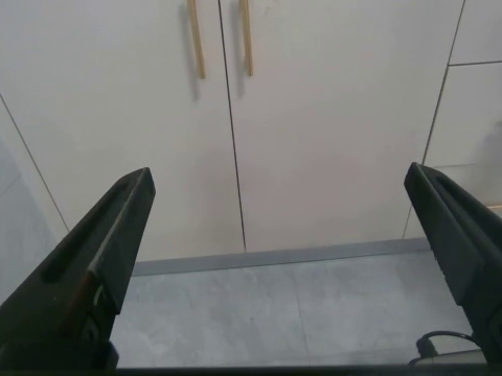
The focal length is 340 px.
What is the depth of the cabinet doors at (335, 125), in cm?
70.4
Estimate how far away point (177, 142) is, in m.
0.677
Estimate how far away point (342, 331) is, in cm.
83.1
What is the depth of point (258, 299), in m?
0.904
